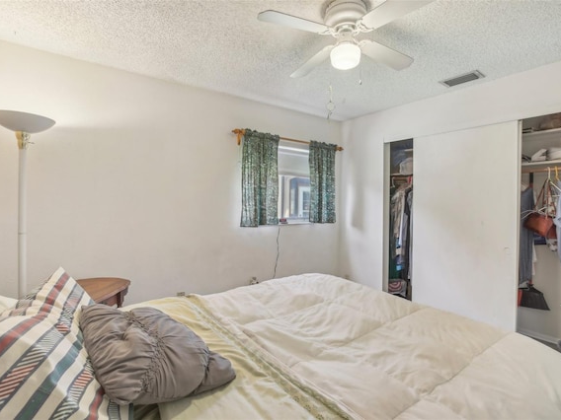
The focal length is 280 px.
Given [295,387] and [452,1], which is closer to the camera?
[295,387]

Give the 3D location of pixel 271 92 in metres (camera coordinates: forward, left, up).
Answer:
(2.85, 0.09, 1.20)

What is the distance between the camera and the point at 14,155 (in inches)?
81.9

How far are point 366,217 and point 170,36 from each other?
108 inches

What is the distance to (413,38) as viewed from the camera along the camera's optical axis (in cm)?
185

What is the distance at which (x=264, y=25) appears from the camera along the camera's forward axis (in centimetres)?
174

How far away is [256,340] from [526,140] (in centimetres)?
314

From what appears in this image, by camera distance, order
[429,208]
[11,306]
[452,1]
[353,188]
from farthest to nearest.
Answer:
[353,188] > [429,208] > [452,1] > [11,306]

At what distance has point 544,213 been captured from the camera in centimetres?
241

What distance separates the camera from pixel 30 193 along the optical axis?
2.13 m

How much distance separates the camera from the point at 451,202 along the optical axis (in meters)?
2.72

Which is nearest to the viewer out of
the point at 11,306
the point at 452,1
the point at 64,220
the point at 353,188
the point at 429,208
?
the point at 11,306

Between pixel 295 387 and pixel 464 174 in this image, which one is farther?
pixel 464 174

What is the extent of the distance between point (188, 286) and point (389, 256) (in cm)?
235

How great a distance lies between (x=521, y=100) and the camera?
2.25 metres

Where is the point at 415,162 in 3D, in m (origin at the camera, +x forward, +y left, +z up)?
(3.02, -1.49, 0.53)

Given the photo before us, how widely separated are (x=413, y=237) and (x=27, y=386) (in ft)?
10.3

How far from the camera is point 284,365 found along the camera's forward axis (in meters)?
1.06

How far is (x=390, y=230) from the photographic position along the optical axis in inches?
135

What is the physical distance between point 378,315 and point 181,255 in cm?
189

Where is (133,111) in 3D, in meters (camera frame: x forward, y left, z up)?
(2.48, 1.26, 0.85)

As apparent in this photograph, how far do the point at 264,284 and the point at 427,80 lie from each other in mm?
2264

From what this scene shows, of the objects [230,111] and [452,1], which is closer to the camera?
[452,1]
